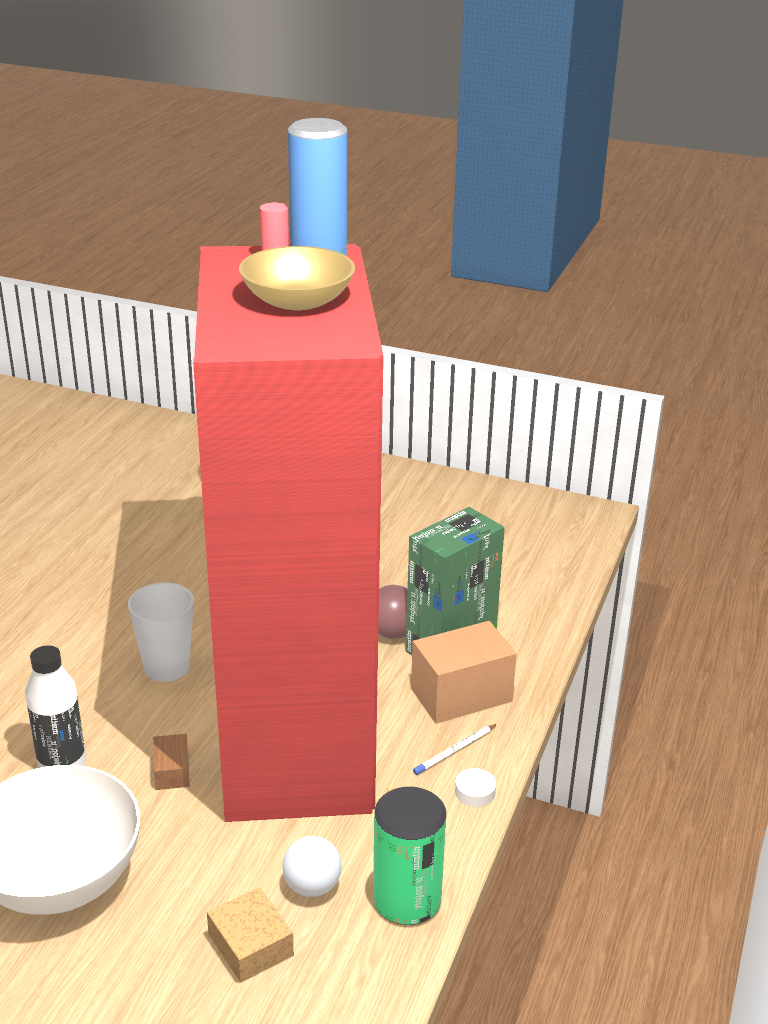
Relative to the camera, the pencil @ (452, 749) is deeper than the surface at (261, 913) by 225 millimeters.
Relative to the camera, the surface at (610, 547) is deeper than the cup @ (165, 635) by 299 millimeters.
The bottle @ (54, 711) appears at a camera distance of 1340 millimeters.
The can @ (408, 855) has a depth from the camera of 1177 millimeters.
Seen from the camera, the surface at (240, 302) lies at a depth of 1163 millimeters.
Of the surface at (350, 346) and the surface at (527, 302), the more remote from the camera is the surface at (527, 302).
